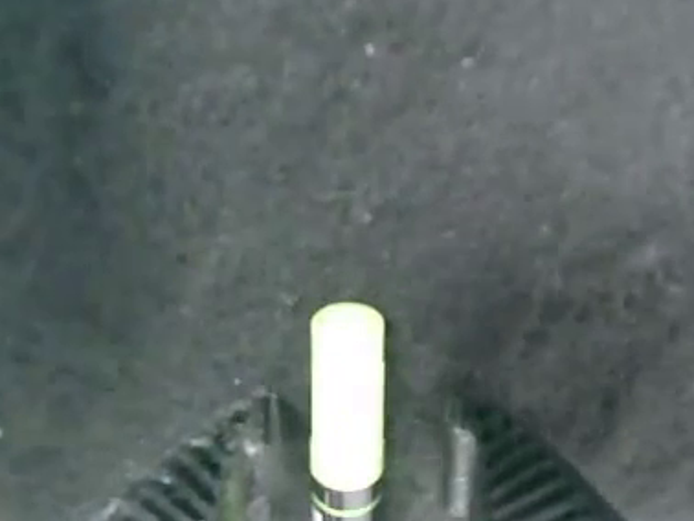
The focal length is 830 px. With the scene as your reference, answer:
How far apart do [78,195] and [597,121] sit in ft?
0.21

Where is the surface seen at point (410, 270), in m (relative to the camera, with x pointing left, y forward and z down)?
(-0.008, 0.111, 0.001)

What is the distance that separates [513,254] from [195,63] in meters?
0.05

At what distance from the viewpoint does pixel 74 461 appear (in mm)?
131

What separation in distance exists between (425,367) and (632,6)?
53 mm

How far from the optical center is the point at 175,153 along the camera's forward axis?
0.10m

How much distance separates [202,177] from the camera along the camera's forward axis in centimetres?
10.7

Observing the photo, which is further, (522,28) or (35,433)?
(35,433)

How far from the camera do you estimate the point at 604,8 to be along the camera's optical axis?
0.309ft

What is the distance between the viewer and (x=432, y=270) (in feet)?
0.36

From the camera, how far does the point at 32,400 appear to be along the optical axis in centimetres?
12.6

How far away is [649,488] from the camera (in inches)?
4.95

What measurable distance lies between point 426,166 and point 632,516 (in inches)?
2.63

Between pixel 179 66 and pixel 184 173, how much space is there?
1.3 cm

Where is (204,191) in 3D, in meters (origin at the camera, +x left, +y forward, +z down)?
(0.018, 0.108, -0.009)

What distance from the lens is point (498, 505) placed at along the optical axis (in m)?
0.10

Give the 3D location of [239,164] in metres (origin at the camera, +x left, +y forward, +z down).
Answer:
(0.013, 0.106, -0.012)

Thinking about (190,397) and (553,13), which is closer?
(553,13)

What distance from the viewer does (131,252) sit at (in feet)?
0.37

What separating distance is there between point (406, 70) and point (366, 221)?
2.0 cm
